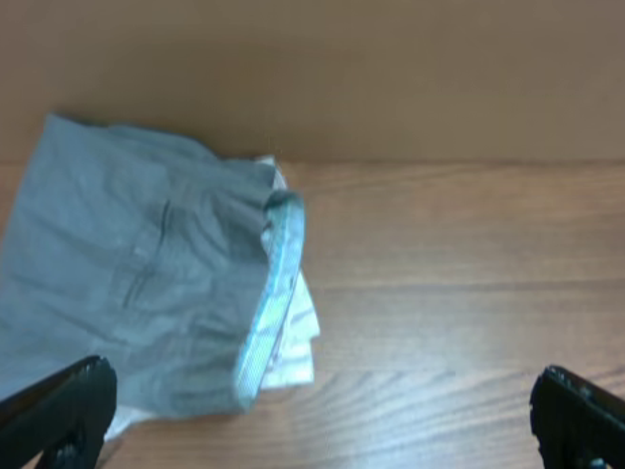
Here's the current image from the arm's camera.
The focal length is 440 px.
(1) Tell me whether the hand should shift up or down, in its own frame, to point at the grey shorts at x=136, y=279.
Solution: down
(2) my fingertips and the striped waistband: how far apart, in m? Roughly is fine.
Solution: around 0.32 m
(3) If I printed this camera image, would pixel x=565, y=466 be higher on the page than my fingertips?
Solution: no
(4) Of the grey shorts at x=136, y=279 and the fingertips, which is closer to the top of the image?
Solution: the grey shorts at x=136, y=279
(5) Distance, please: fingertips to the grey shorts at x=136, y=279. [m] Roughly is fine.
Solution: around 0.34 m
